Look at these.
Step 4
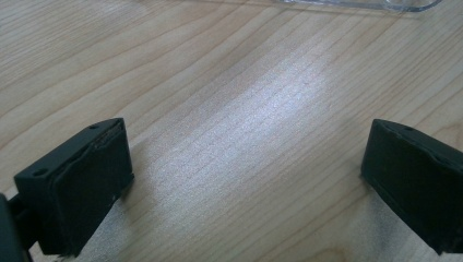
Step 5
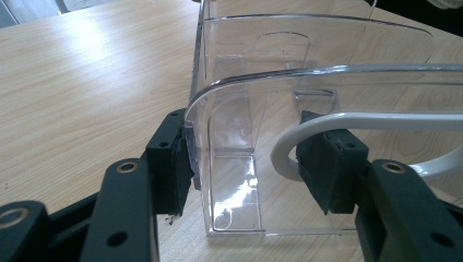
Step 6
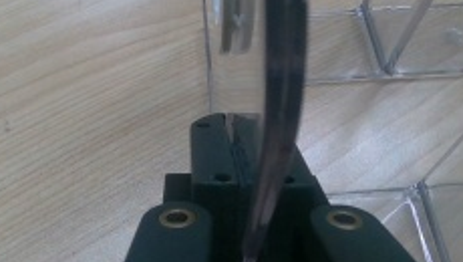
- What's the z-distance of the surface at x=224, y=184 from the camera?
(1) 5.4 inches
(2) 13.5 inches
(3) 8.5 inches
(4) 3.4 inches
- 4
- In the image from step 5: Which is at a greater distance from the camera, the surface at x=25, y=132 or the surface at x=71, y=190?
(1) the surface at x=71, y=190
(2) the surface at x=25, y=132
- 2
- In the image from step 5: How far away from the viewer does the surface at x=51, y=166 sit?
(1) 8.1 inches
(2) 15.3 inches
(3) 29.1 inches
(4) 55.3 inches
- 1
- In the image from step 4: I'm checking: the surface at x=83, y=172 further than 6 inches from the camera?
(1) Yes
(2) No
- 2
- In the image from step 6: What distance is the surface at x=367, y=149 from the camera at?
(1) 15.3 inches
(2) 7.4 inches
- 2
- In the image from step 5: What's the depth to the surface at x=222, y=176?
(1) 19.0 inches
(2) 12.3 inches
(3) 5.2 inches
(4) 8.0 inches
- 4
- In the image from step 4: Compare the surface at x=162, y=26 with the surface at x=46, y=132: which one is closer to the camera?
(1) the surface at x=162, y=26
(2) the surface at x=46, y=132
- 2
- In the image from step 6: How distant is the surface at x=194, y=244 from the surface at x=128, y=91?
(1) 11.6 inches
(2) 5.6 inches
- 2
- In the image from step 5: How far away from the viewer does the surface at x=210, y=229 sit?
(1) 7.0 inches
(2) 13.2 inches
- 1
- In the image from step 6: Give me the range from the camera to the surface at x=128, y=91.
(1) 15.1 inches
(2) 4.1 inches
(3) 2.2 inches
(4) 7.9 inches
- 4
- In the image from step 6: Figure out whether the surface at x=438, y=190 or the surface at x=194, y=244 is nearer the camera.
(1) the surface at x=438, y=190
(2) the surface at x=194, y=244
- 2
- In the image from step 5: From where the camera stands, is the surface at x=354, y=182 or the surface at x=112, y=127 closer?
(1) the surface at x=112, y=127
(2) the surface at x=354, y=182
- 2
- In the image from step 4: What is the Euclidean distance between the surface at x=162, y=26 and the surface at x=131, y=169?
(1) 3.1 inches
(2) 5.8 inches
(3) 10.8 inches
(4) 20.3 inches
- 1
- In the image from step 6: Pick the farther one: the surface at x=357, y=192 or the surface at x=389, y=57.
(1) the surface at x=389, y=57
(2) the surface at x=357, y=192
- 1
